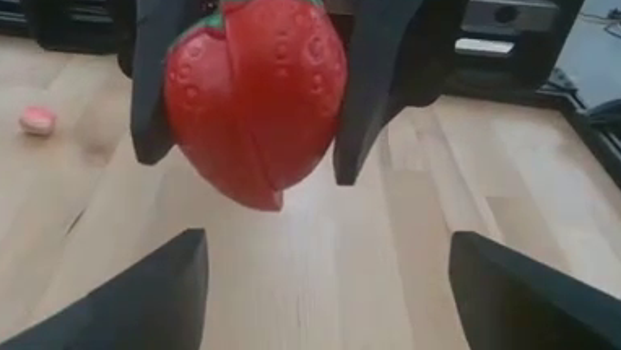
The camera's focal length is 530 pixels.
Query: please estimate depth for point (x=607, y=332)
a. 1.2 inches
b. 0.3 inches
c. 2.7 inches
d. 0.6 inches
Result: c. 2.7 inches
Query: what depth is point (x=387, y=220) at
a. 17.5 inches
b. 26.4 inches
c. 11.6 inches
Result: a. 17.5 inches
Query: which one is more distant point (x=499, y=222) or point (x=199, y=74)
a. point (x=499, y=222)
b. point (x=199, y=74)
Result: a. point (x=499, y=222)
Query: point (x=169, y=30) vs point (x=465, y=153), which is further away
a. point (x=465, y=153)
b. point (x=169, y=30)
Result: a. point (x=465, y=153)
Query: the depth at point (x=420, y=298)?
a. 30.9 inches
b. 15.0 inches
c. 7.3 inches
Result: b. 15.0 inches
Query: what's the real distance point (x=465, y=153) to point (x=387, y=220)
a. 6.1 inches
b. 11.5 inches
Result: a. 6.1 inches
